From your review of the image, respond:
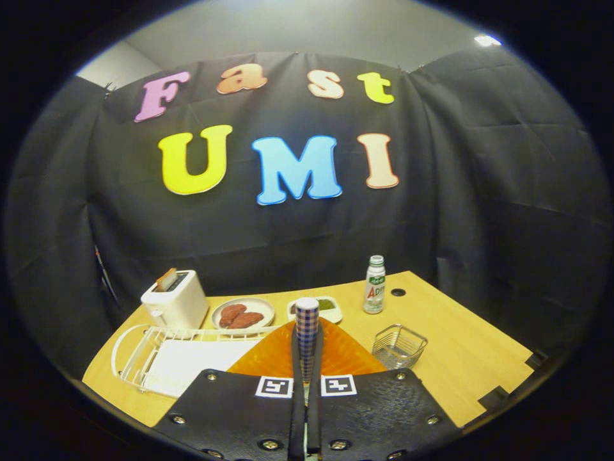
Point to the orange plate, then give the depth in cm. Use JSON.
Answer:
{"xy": [343, 358], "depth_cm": 8.2}

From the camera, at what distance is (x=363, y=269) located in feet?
3.014

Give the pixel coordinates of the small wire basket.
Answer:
(399, 346)

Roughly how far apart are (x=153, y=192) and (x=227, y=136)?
401 millimetres

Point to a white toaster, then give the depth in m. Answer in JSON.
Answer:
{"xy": [175, 301], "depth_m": 0.406}

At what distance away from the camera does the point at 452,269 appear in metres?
0.832

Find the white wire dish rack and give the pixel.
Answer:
[151,353]

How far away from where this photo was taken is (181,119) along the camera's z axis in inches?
26.25

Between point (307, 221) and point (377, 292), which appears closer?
point (377, 292)

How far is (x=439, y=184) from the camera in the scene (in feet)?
2.975

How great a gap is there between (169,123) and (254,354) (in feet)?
3.341

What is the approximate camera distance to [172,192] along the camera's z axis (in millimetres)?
699

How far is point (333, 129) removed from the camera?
826 millimetres

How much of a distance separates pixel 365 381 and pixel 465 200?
1.042 metres

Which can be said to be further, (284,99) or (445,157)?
(445,157)

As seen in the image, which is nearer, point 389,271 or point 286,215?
point 286,215

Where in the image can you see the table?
(471, 358)

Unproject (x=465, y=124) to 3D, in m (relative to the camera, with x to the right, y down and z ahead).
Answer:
(0.778, -0.615, 0.671)

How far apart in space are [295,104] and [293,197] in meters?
0.498

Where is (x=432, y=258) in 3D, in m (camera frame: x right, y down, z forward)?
(0.684, 0.167, 0.987)

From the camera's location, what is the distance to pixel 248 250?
0.789 m

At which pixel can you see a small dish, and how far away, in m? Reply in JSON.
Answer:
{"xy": [325, 309], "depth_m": 0.576}

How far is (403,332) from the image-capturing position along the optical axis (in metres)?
0.429
